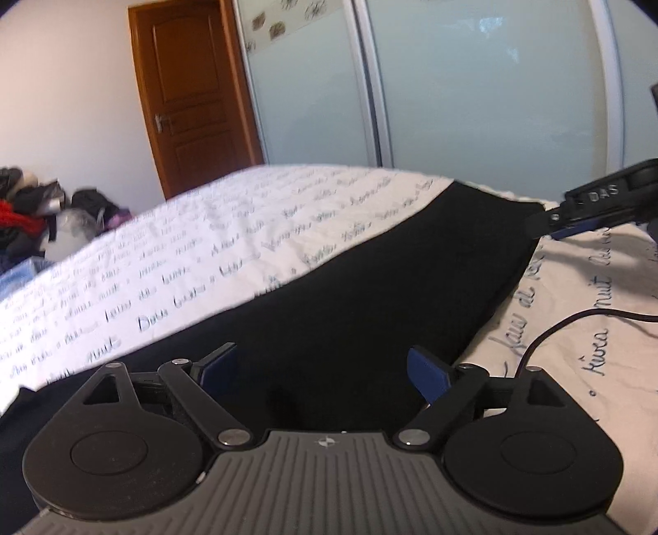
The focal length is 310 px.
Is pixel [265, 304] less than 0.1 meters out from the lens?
nope
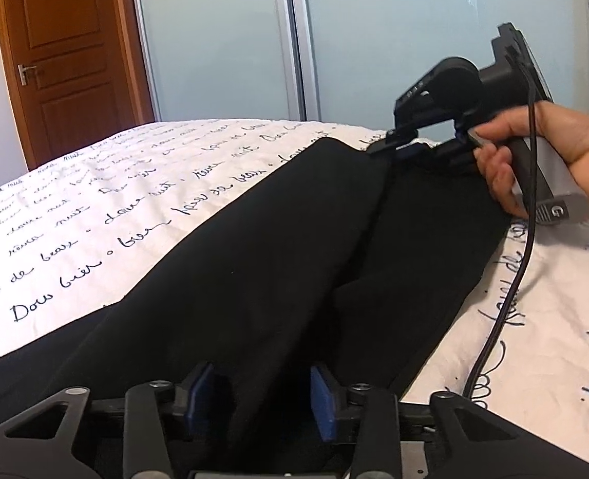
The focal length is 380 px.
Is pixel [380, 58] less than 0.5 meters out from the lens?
nope
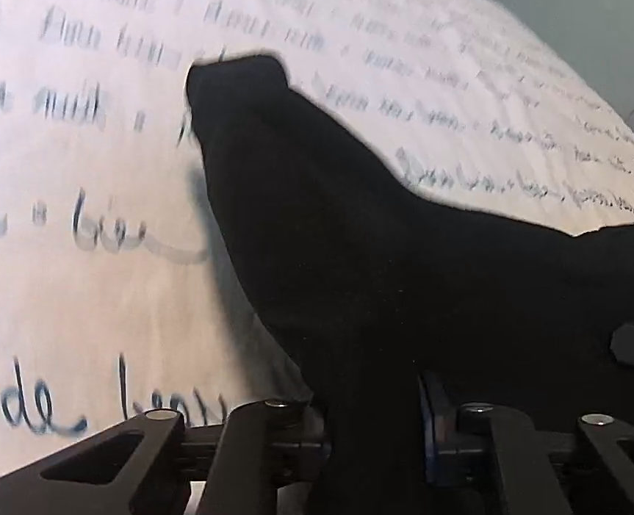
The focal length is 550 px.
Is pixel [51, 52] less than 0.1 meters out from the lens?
nope
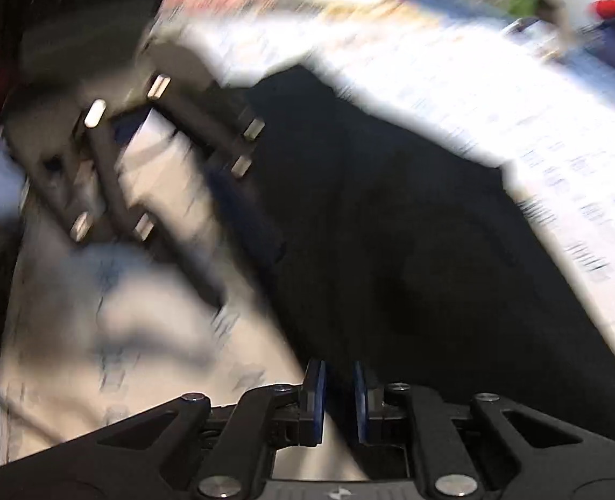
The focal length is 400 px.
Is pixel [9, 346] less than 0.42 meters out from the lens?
yep
